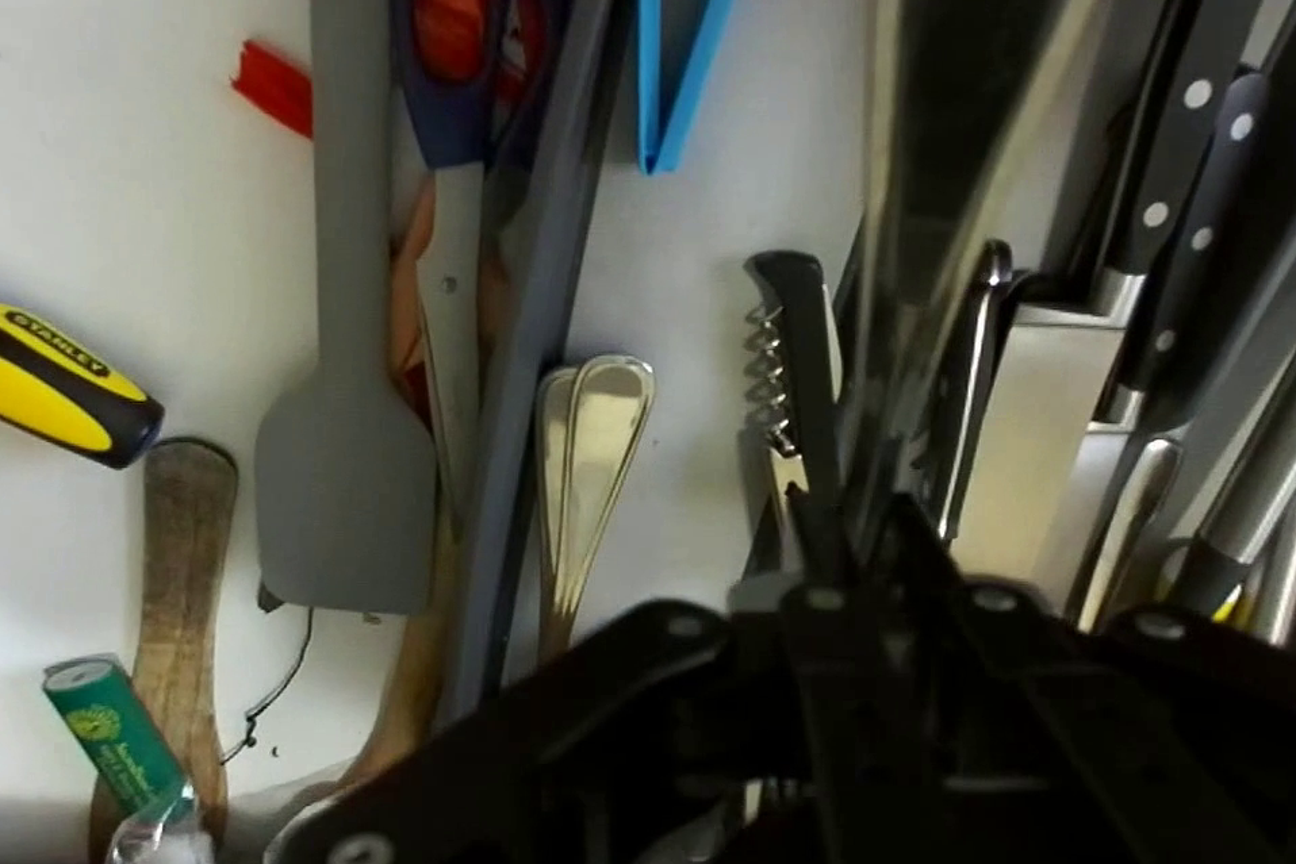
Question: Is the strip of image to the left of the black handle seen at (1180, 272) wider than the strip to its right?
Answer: yes

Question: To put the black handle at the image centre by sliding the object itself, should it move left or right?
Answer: left

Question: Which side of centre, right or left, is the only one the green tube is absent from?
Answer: right

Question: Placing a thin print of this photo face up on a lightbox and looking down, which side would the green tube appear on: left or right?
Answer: left

